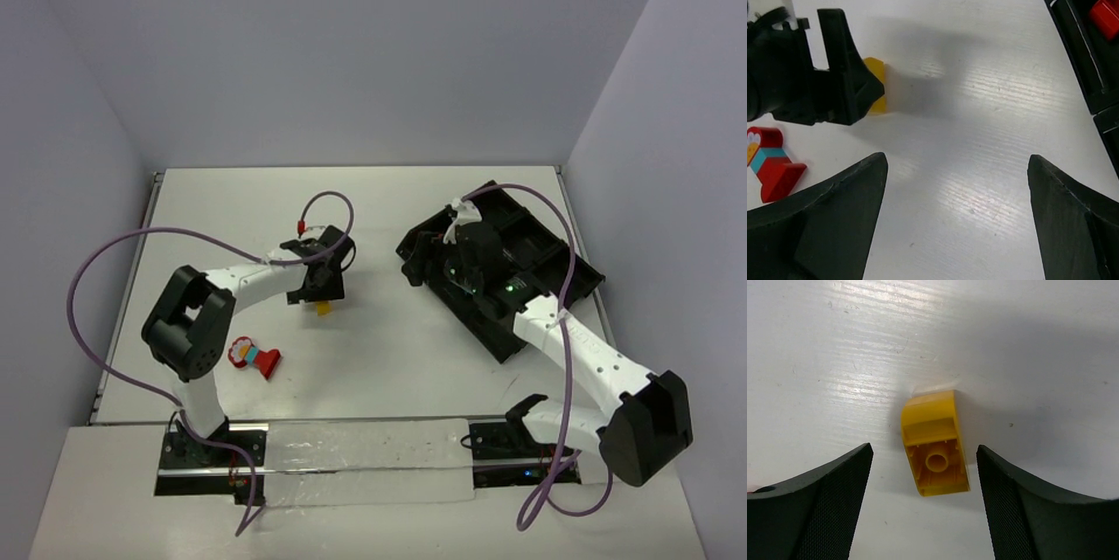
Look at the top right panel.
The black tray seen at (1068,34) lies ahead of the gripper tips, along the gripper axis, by 15 centimeters.
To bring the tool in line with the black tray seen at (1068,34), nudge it right.
